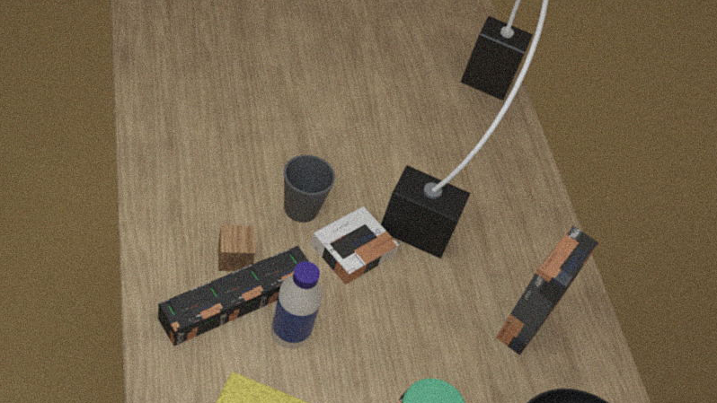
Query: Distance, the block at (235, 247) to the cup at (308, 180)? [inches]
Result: Approx. 6.4in.
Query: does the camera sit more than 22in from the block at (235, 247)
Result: Yes.
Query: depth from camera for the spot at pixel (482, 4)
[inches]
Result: Approx. 64.9in.
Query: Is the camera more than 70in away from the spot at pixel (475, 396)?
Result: No.
